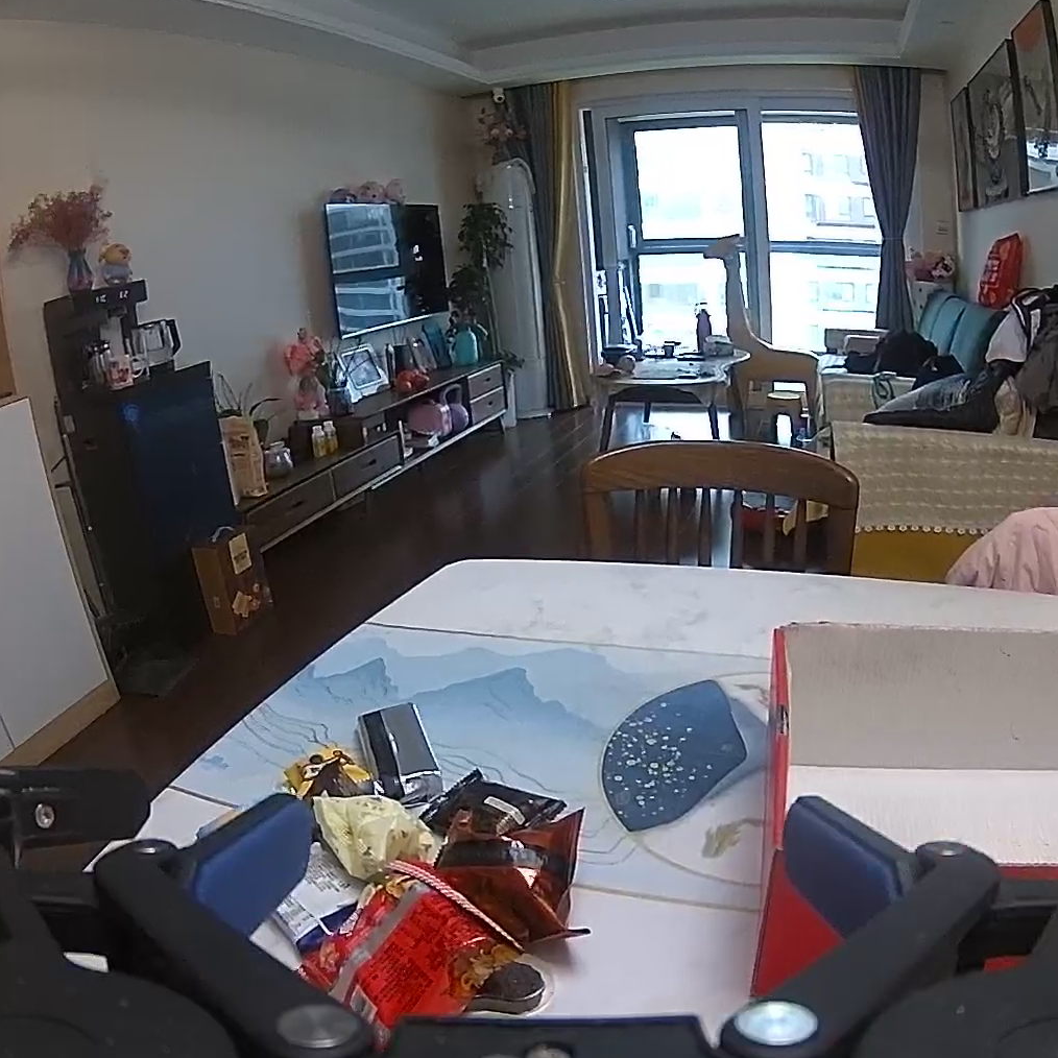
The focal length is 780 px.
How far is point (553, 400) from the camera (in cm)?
508.4
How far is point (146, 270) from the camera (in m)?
2.39
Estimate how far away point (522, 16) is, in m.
3.42
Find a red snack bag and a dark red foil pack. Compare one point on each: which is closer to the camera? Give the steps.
Red snack bag: at (430, 953), depth ≈ 35.0 cm
Dark red foil pack: at (517, 873), depth ≈ 38.9 cm
Comparison: 35.0 < 38.9
Closer to the camera: red snack bag
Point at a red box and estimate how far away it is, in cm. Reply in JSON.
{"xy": [1038, 750], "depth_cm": 46.9}
